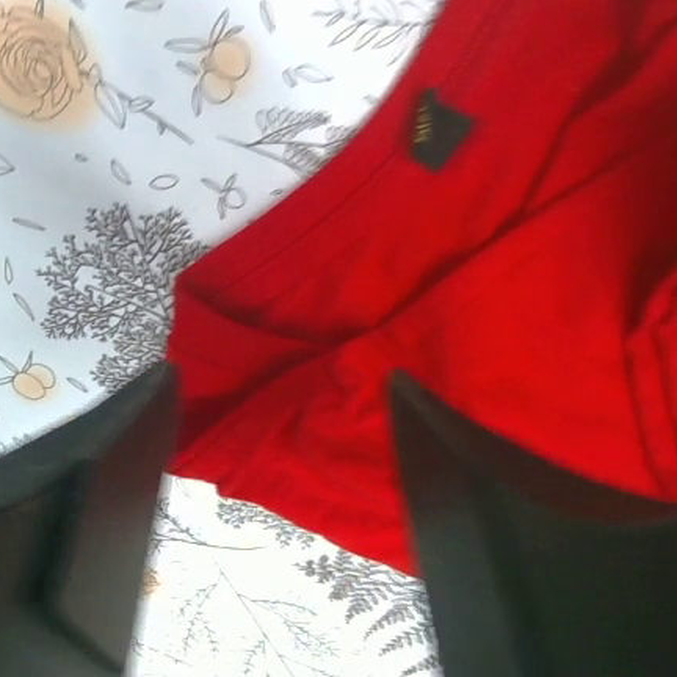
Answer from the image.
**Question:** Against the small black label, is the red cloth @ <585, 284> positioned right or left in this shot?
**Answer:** Right.

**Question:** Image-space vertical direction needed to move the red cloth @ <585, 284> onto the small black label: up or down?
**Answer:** Up.

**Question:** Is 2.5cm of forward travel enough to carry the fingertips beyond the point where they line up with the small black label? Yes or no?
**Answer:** No.

